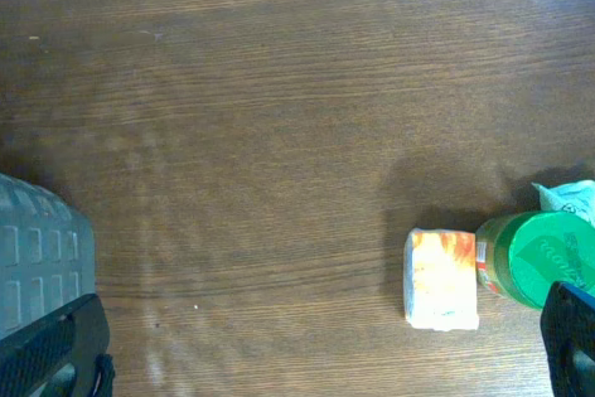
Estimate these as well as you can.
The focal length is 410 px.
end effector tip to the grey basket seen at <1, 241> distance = 23.5 cm.
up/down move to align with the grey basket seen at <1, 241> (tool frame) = Down 7.1 cm.
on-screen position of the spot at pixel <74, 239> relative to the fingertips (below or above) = Above.
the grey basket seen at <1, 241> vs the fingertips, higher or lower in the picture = Higher.
